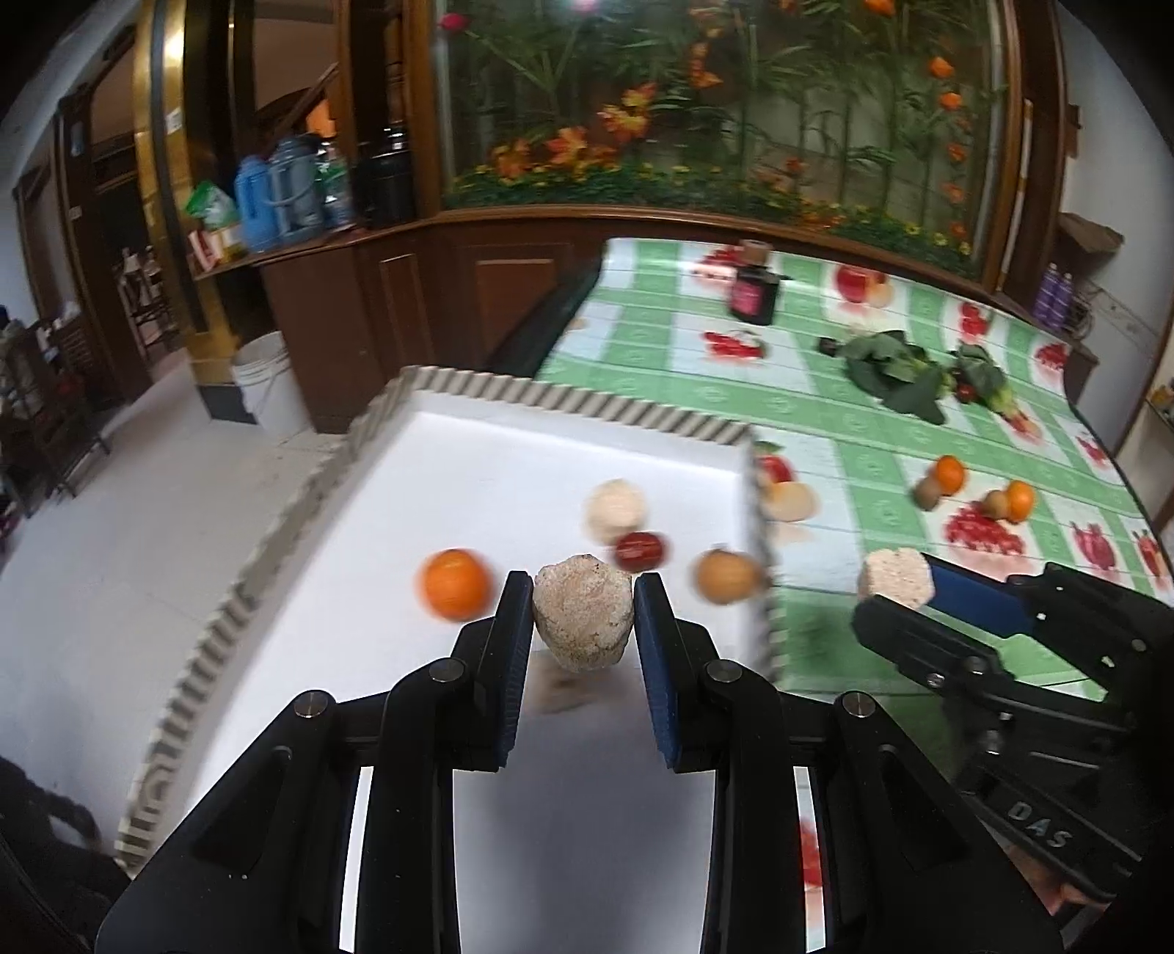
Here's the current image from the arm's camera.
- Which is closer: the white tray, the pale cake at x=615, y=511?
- Going with the pale cake.
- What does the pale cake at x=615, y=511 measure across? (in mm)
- The pale cake at x=615, y=511: about 33 millimetres.
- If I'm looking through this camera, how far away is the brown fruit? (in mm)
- 194 millimetres from the camera.
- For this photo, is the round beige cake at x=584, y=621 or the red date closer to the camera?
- The round beige cake, I think.
